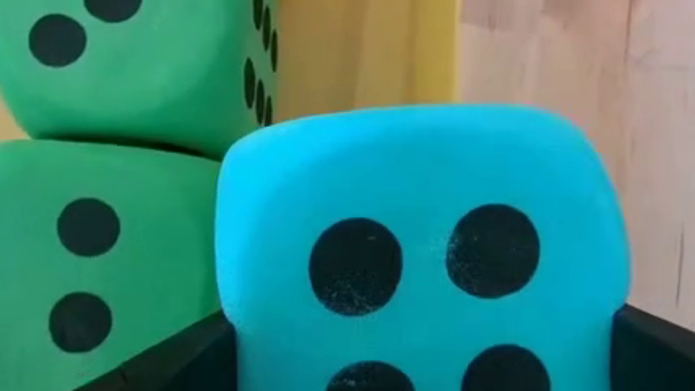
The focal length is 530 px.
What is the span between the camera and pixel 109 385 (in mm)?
70

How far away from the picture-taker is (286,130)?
3.77 inches

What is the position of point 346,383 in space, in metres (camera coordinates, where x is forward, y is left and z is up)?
(0.090, 0.000, -0.033)

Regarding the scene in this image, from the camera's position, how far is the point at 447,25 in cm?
25.8

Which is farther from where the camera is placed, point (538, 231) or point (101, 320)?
point (101, 320)

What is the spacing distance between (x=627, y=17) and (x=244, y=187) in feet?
0.81

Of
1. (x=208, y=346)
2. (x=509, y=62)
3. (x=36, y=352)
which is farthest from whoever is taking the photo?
(x=509, y=62)

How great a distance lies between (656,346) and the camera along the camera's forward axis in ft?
0.27

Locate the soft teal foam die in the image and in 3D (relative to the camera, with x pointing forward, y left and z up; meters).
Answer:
(416, 305), at (0.091, -0.012, -0.019)

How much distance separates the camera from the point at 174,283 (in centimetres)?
15.2

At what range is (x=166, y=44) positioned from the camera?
0.538 feet

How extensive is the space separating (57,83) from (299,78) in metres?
0.11

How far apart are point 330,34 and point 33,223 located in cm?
15.5

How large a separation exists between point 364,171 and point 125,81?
0.10 meters

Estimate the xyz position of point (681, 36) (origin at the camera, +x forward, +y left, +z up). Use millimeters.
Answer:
(258, -169, 80)

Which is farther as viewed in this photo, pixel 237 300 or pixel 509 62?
pixel 509 62

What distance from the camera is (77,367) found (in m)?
0.15

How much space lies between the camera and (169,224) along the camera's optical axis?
154mm
